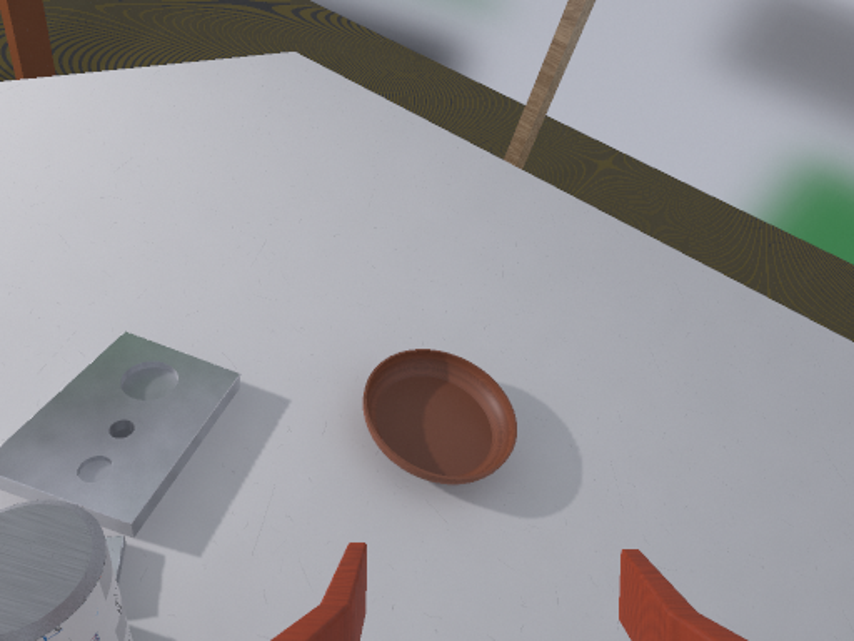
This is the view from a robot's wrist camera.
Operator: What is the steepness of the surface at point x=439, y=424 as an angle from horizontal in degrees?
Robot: 0 degrees
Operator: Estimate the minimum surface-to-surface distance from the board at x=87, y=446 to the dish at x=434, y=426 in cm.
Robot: 9.9cm
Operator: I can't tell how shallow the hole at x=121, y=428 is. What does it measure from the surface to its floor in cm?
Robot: 1.1cm
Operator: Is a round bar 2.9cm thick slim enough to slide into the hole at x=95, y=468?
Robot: No
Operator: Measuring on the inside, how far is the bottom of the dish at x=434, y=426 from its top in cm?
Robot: 2.2cm
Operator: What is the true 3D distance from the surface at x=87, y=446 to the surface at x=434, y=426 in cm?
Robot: 25.3cm
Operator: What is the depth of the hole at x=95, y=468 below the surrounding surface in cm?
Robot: 0.5cm
